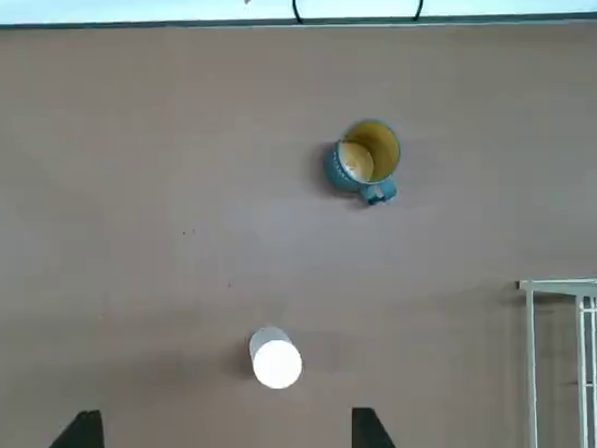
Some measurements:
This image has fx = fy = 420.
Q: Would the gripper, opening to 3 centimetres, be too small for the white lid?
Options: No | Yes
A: Yes
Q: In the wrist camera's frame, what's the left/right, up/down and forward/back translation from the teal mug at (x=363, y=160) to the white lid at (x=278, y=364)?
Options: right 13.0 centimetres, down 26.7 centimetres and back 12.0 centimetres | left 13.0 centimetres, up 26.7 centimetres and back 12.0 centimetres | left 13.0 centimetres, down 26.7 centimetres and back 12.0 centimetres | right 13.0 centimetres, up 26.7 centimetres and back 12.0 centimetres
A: left 13.0 centimetres, down 26.7 centimetres and back 12.0 centimetres
